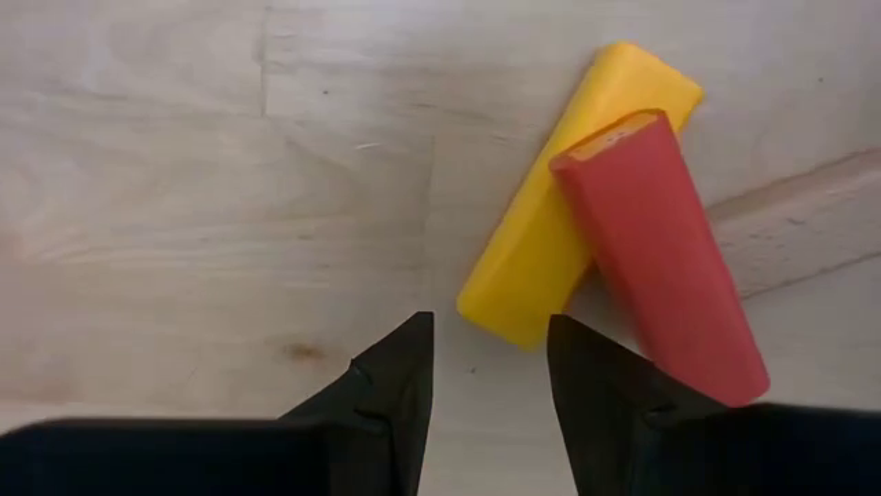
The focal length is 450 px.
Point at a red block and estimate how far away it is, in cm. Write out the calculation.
Pixel: (622, 171)
Edges: (614, 294), (716, 245)
Span in pixels = sqrt((716 - 614)**2 + (294 - 245)**2) = 113 px
Actual span ~ 2.4 cm
Depth = focal length * actual span / span in pixels = 450 * 2.4 / 113 = 9.6 cm
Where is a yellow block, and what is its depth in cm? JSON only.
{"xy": [533, 262], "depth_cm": 11.0}
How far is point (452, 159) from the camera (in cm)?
11.6
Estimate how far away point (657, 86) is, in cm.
9.8
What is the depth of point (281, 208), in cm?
12.0
